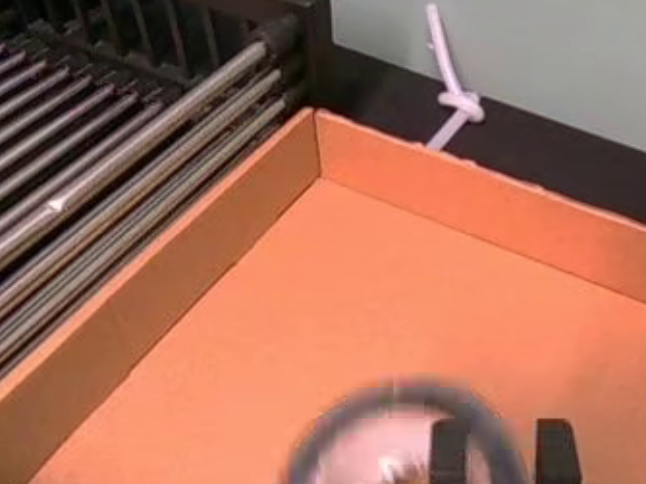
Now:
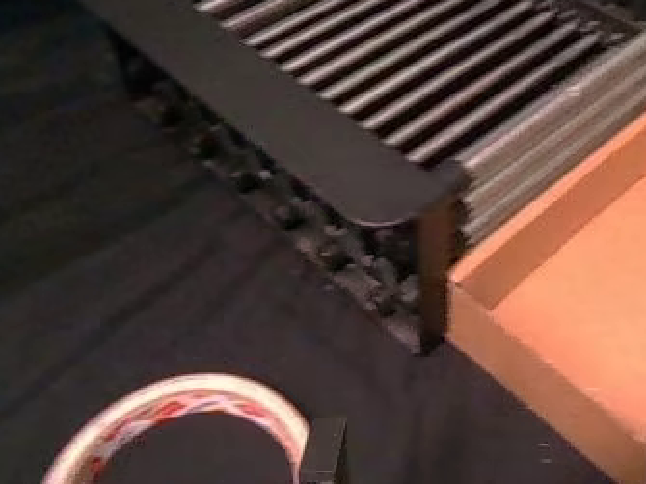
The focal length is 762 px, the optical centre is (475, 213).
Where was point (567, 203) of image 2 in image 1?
[105, 326]
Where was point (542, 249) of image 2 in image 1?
[91, 385]
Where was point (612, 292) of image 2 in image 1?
[188, 413]
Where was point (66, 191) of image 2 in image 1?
out of view
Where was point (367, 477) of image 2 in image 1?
out of view
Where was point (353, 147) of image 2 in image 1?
out of view
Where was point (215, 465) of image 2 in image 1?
out of view
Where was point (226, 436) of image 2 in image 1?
out of view
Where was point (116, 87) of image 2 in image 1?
out of view
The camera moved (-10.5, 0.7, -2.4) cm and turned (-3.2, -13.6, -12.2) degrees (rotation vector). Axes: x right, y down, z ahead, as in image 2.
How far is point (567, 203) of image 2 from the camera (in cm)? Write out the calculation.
In image 1: (105, 326)
Lens distortion: small
With the camera's turn undone = (105, 326) rotated by (3.2, 13.6, 12.2) degrees = (299, 220)
Shift in x = 299 - 567 = -268 px
Pixels from centre = 299 - 475 = -176 px
Depth = (focal length × move right - pixels from centre × move ahead) / shift = (762 × (-10.5) - (-176) × (-2.4)) / (-268) = (-8001 - 422.4) / (-268) = -8423.4 / (-268) = 31.4 cm
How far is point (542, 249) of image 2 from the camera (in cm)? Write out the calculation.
In image 1: (91, 385)
Lens distortion: small
With the camera's turn undone = (91, 385) rotated by (3.2, 13.6, 12.2) degrees = (278, 269)
Shift in x = 278 - 542 = -264 px
Pixels from centre = 278 - 475 = -197 px
Depth = (focal length × move right - pixels from centre × move ahead) / shift = (762 × (-10.5) - (-197) × (-2.4)) / (-264) = (-8001 - 472.8) / (-264) = -8473.8 / (-264) = 32.1 cm
